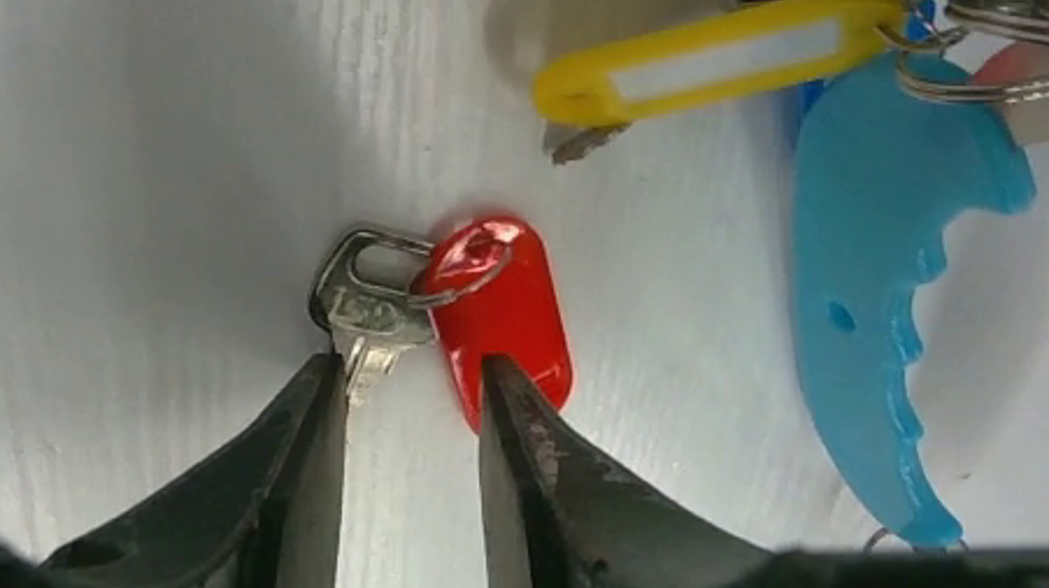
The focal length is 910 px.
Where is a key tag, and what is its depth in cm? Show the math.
Pixel: (766, 47)
Edges: (533, 100), (905, 15)
Apparent size = sqrt((905 - 533)^2 + (100 - 15)^2) = 382 px
Real size ≈ 4.9 cm
Distance from the camera = focal length * real size / apparent size = 910 * 4.9 / 382 = 11.7 cm
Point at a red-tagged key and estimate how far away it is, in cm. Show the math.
Pixel: (508, 317)
Edges: (437, 336), (556, 303)
Apparent size = sqrt((556 - 437)^2 + (336 - 303)^2) = 123 px
Real size ≈ 2.2 cm
Distance from the camera = focal length * real size / apparent size = 910 * 2.2 / 123 = 16.3 cm
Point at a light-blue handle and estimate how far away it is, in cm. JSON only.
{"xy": [889, 166], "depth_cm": 13.5}
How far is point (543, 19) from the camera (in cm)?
13.7
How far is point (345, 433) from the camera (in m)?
0.155
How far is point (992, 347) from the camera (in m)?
0.213
